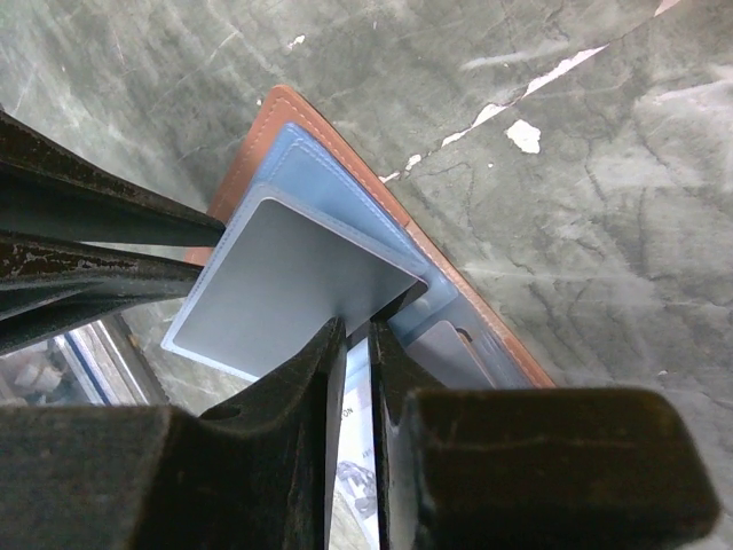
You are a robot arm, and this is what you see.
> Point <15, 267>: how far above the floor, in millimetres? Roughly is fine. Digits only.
79
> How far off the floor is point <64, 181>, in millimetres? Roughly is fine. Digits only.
61
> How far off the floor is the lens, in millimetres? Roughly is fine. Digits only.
113
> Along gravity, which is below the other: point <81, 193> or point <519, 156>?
point <519, 156>
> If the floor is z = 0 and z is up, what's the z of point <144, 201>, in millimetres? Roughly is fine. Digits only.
43
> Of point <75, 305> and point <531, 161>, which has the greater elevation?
point <75, 305>
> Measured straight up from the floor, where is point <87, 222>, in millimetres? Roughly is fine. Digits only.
55
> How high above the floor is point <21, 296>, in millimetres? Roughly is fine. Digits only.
77
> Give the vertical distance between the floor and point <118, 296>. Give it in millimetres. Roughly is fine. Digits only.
54
